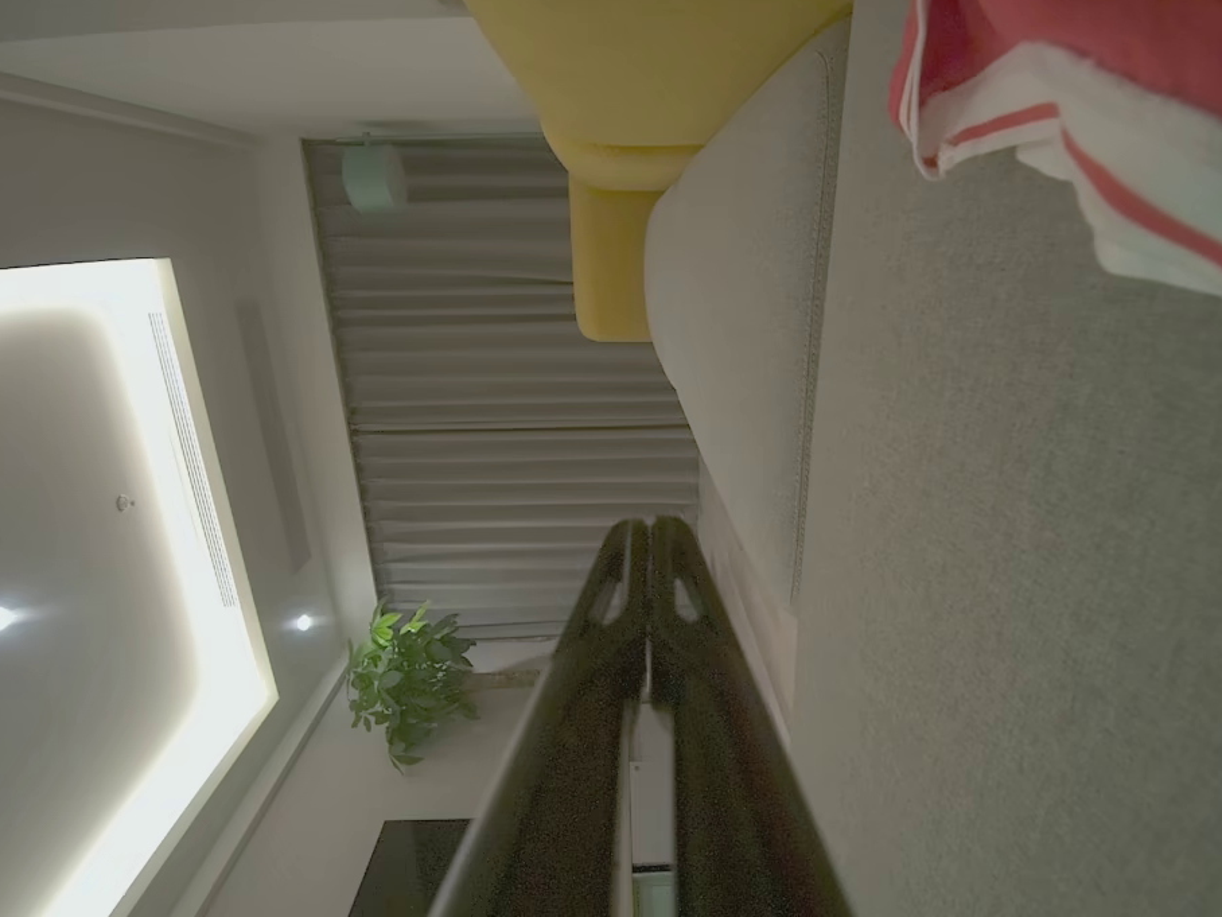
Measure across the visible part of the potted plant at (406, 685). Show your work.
Actual size ≈ 61.9 cm
Endpoints: (346, 689), (465, 683)
Size in pixels = √((465 - 346)² + (689 - 683)²) = 119 px
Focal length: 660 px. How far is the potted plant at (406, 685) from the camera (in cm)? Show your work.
Distance from the camera = focal length · actual size / size in pixels = 660 · 61.9 / 119 = 343.3 cm
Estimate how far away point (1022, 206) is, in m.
0.191
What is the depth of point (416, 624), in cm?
365.5
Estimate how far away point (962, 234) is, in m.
0.224
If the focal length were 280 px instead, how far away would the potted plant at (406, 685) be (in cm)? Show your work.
Distance from the camera = focal length · actual size / size in pixels = 280 · 61.9 / 119 = 145.6 cm
